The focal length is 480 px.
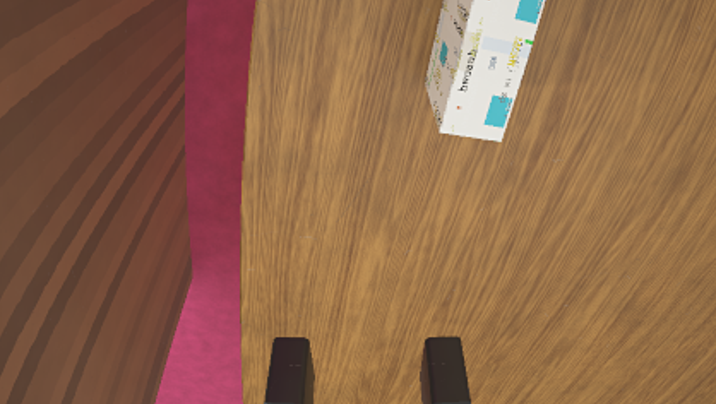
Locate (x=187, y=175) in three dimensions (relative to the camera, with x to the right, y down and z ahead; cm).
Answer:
(-55.8, -8.9, 150.9)

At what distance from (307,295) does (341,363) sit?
14.1cm

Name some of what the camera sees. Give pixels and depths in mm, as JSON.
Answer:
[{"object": "box", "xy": [482, 47], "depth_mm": 273}]

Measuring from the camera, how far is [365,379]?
2.083ft

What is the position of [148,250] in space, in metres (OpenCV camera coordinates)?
(-0.562, 0.127, 1.200)

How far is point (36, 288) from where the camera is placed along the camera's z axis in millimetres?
628

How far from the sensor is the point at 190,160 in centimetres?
147.4

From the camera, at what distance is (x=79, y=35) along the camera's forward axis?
654 millimetres

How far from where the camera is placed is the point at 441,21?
338 mm

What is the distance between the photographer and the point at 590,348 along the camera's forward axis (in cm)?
60.5

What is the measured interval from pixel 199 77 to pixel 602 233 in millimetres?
1169

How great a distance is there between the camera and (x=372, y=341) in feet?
1.908

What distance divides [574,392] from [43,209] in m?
0.890

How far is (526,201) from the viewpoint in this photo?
450 millimetres
